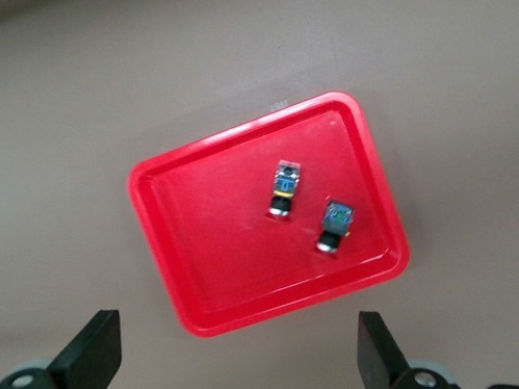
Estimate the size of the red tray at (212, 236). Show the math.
Real size ≈ 33.3 cm
Opposite edges: (154, 257), (385, 177)
Size in pixels = sqrt((385 - 154)^2 + (257 - 177)^2) = 244 px
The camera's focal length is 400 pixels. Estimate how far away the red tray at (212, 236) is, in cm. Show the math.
Depth = focal length * real size / size in pixels = 400 * 33.3 / 244 = 54.6 cm
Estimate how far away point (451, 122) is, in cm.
53.8
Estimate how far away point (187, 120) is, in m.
0.564
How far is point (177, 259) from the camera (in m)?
0.580
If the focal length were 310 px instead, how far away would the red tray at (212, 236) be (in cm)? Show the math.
Depth = focal length * real size / size in pixels = 310 * 33.3 / 244 = 42.3 cm
